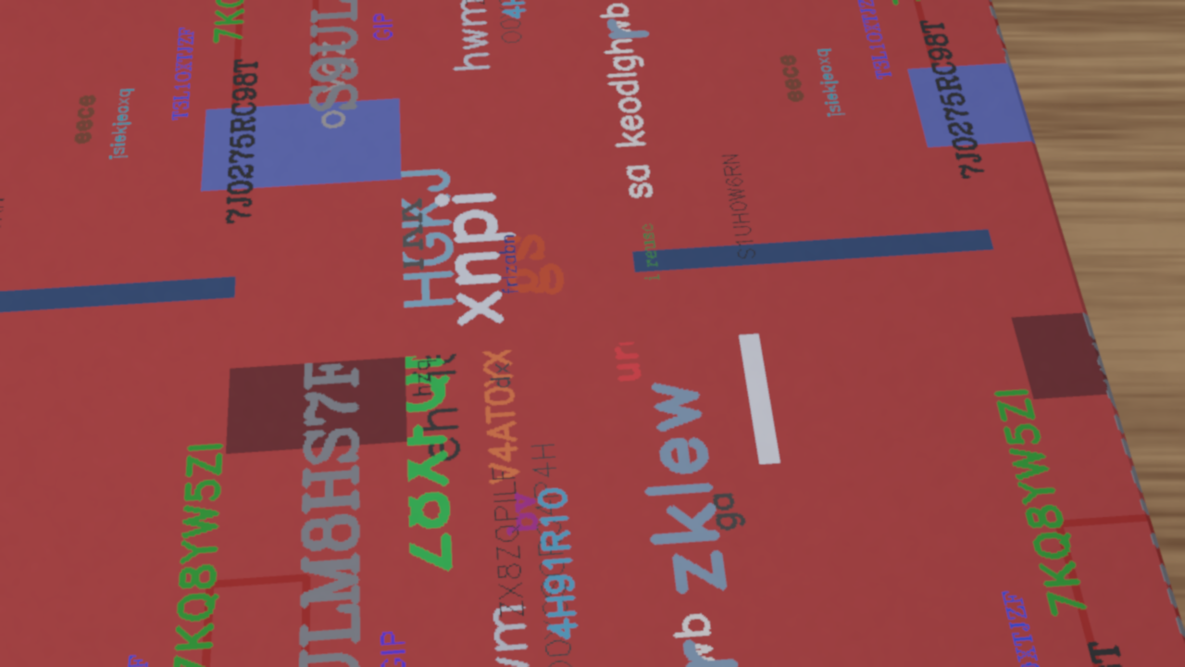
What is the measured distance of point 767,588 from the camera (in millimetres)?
204

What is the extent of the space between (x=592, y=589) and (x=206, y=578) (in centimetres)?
4.5

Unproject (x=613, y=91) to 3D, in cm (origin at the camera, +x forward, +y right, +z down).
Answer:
(25.0, 0.3, -3.5)

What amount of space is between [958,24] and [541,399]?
0.09 meters

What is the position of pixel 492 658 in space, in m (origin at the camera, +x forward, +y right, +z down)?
(0.199, -0.011, 0.037)

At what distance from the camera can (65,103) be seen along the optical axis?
249 millimetres

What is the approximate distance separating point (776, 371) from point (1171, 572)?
0.09 m

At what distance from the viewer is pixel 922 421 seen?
21.8cm

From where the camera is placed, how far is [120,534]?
20.8 centimetres

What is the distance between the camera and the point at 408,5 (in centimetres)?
26.1

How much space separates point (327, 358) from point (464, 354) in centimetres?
1.8

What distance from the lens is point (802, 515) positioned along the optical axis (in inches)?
8.26

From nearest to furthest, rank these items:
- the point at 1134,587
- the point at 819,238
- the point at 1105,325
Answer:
the point at 1134,587 < the point at 819,238 < the point at 1105,325

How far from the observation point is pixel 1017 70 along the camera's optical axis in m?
0.33

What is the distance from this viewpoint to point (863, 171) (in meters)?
0.24

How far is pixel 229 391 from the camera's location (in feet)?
0.72

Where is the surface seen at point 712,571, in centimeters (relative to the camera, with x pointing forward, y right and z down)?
(20.5, 1.4, 2.8)

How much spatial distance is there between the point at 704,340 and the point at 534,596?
0.04 metres

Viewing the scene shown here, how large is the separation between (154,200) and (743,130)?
0.08m

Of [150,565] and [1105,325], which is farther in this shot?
[1105,325]

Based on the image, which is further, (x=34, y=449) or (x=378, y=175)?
(x=378, y=175)

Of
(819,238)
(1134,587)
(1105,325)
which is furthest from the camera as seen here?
(1105,325)
